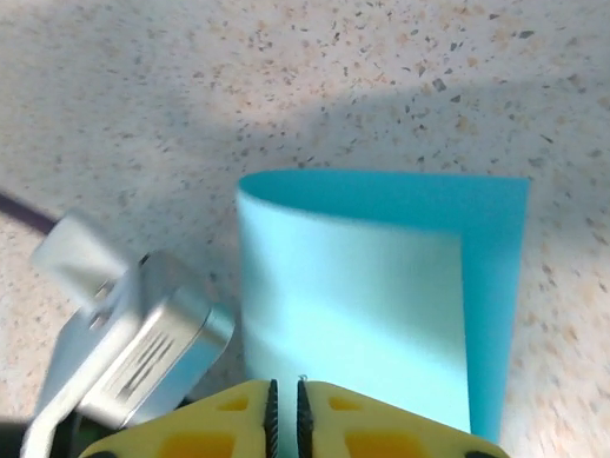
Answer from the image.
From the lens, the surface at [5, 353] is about 31.0 centimeters away.
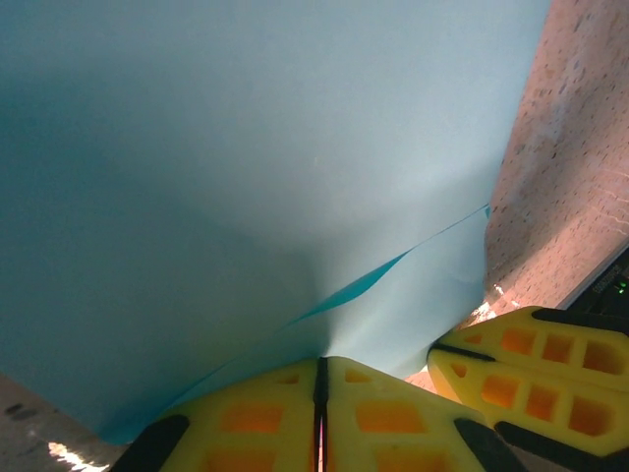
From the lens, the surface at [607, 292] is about 34.8 centimeters away.
